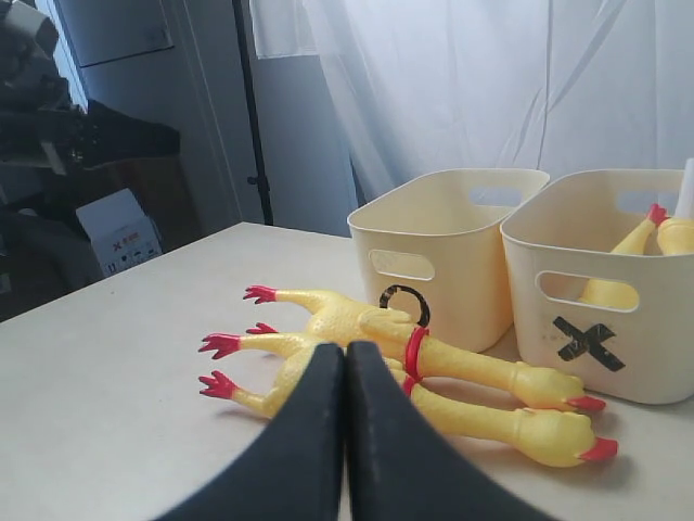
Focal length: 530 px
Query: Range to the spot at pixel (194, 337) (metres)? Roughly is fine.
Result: 0.70 meters.
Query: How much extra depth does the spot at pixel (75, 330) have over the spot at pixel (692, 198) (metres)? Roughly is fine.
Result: 0.25 meters.
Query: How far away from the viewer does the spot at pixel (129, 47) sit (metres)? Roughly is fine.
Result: 2.13 meters.
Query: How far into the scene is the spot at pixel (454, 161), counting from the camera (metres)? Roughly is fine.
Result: 0.97 meters.
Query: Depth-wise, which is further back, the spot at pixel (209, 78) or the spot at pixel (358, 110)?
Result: The spot at pixel (209, 78).
